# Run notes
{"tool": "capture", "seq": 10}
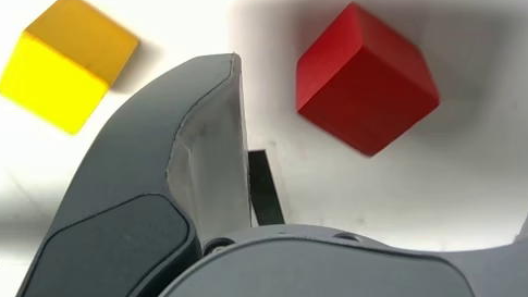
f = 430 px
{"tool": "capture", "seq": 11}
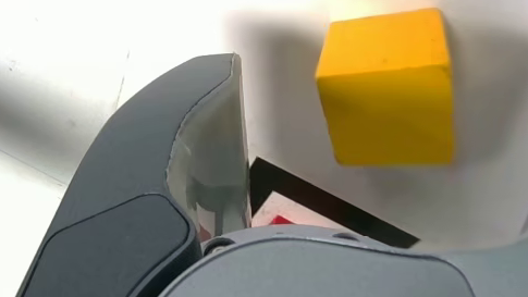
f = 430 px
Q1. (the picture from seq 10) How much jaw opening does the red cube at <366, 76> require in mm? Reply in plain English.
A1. Just about 55 mm.

